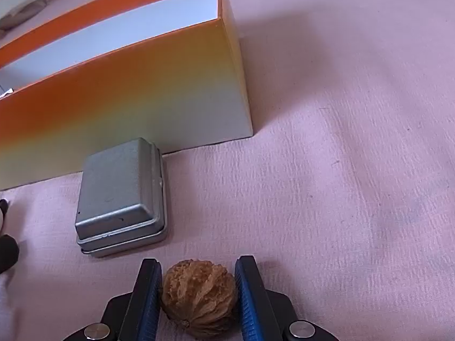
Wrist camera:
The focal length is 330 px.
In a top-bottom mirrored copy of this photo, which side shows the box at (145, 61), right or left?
left
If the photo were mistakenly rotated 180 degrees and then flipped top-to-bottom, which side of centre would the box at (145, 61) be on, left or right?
right
